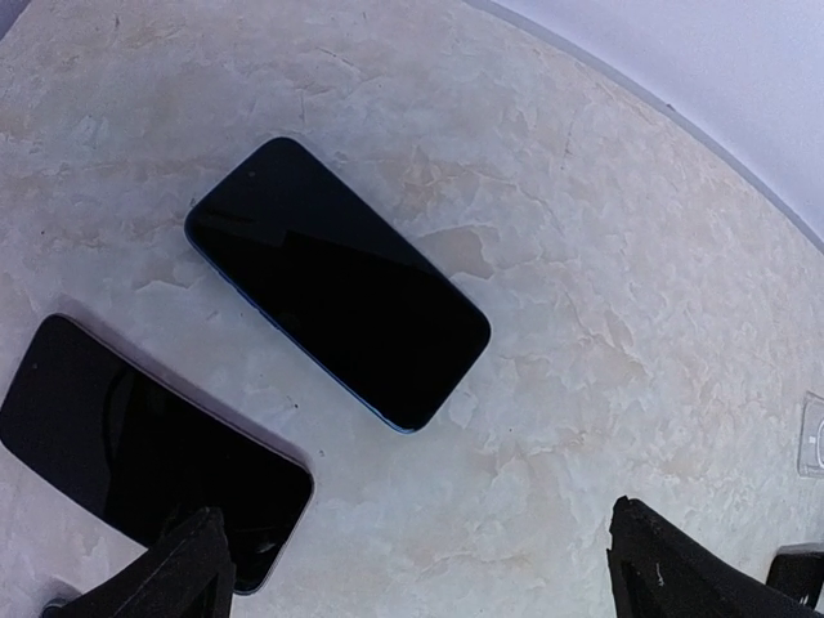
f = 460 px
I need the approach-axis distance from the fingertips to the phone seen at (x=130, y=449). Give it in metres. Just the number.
0.058
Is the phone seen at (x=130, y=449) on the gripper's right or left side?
left
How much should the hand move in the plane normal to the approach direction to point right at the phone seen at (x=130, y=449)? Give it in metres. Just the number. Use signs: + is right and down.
-0.122, 0.039
